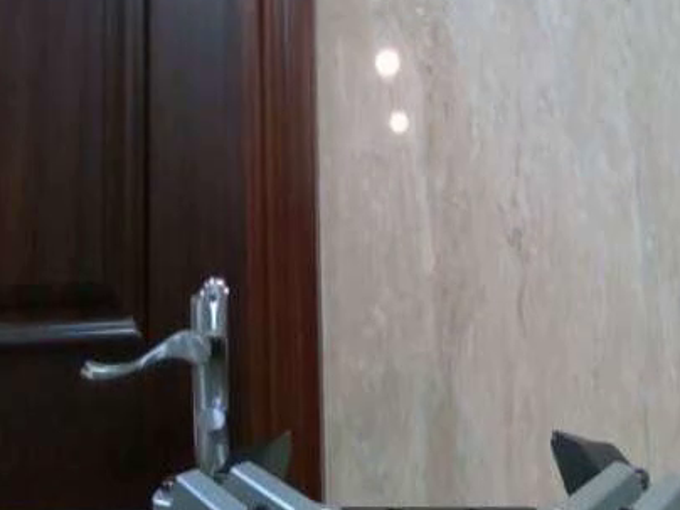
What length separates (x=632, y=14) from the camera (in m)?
0.395

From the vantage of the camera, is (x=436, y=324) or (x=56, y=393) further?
(x=56, y=393)

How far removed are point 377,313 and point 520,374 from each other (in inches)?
4.41

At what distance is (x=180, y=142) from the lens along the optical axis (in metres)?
0.539

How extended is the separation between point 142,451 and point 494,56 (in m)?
0.412

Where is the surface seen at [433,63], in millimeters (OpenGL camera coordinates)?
(73, 111, -415)

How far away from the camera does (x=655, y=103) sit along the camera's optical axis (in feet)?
1.275

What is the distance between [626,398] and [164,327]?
0.407 m

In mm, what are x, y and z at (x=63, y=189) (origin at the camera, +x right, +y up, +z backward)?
(-267, 48, -554)

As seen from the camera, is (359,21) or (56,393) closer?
(359,21)

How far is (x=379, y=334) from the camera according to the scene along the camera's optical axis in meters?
0.406

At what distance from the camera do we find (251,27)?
0.426 meters

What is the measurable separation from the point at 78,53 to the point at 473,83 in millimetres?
393

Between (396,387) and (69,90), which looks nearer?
(396,387)

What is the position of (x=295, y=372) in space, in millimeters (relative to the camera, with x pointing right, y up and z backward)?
(-31, -63, -389)

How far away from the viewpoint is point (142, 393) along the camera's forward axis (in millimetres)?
527

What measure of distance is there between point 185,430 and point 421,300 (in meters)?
0.254

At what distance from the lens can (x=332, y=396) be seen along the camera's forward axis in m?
0.409

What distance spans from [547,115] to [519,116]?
2.2 cm

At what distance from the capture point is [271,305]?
404mm

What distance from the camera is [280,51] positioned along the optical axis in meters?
0.415
